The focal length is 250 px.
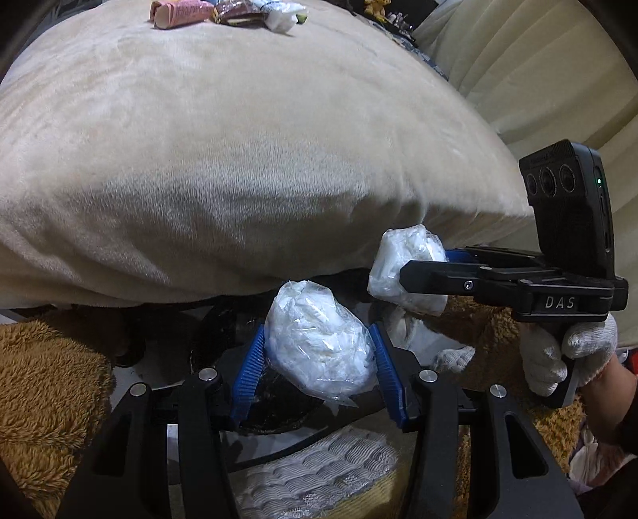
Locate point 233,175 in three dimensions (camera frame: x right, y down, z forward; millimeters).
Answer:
(-44, -47, 114)

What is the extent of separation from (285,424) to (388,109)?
1.479 ft

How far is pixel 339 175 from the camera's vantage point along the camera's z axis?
151 mm

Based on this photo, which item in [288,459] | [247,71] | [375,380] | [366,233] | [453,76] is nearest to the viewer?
[375,380]

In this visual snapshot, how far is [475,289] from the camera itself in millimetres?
111

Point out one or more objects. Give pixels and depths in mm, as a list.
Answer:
- beige plush bed (247,151): 116 mm

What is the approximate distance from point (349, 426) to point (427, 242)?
411 mm

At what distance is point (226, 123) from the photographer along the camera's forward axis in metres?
0.11

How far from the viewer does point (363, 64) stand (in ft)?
0.77

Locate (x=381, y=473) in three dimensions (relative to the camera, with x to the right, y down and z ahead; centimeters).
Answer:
(8.2, 27.5, 23.6)

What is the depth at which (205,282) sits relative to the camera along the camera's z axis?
0.17m

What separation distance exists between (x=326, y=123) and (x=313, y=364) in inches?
5.74

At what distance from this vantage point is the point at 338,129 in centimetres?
15.1

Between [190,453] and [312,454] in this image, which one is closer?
[190,453]

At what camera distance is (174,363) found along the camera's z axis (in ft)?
1.37

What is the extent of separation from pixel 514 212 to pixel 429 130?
12.36 inches

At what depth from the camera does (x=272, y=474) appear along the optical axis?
0.28 m

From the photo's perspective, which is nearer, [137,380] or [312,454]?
[312,454]
